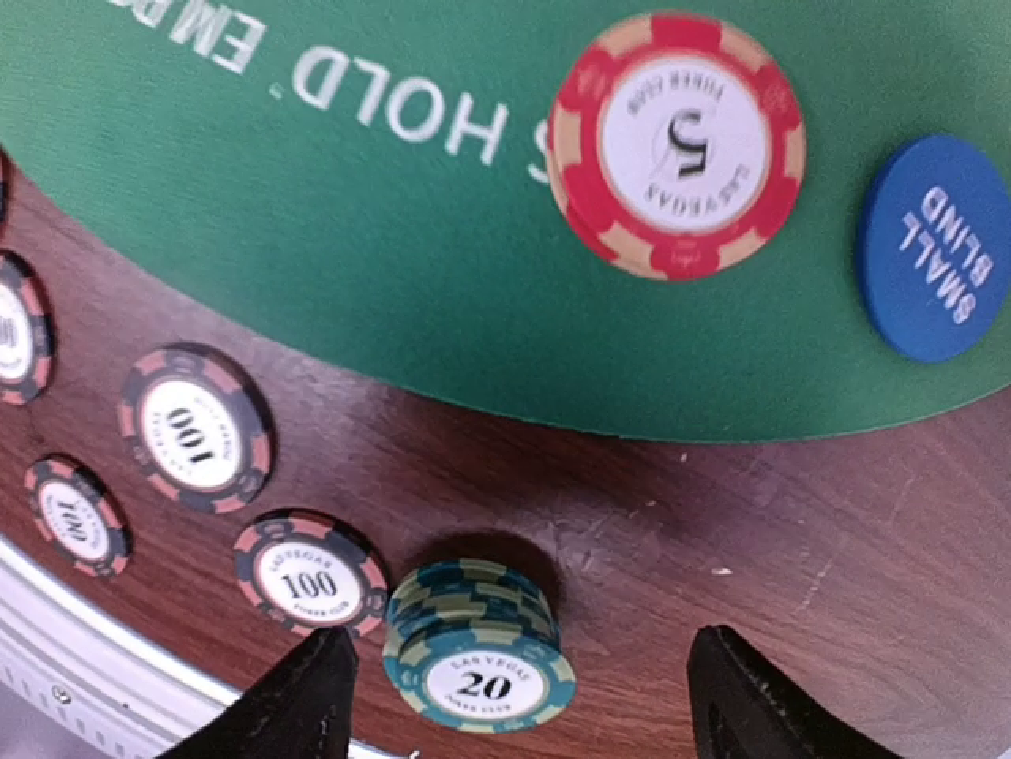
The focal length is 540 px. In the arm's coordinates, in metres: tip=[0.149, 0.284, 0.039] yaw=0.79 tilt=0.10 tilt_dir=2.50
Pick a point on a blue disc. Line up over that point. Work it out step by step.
Blue disc: pixel (935, 225)
Spot straight below the gripper: (522, 638)
Error right in the image ≈ 0.085 m
Error up in the image ≈ 0.082 m
Image right, in the arm's axes = (cos(yaw), sin(yaw)) = (cos(0.79), sin(0.79)) = (0.704, 0.710)
Image up, in the arm's axes = (-sin(yaw), cos(yaw)) = (-0.710, 0.704)
Move = error right × image right + error up × image up = 0.085 × (0.704, 0.710) + 0.082 × (-0.710, 0.704) = (0.002, 0.118) m
New position = tip + move = (0.149, 0.284) + (0.002, 0.118) = (0.151, 0.402) m
Distance to move = √(0.002² + 0.118²) = 0.118 m
Lined up before moving (within 0.02 m)? 0.118 ≥ 0.02, so no
